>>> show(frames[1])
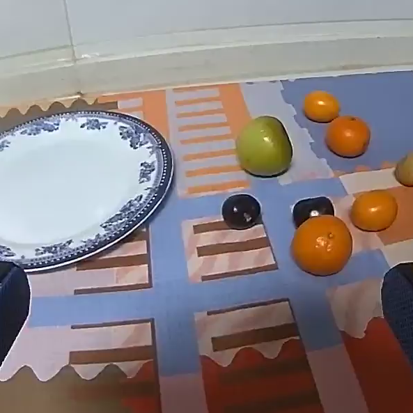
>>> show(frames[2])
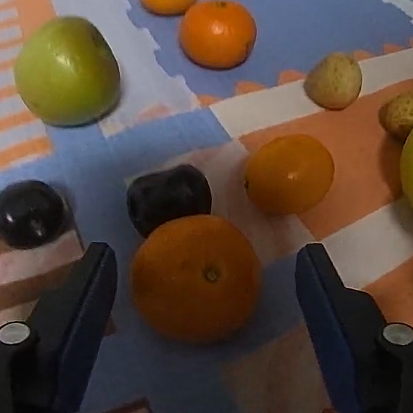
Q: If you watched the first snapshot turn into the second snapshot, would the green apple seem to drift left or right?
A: left
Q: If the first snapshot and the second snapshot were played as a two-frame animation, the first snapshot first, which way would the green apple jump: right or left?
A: left
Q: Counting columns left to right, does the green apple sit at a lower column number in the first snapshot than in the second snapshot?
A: no
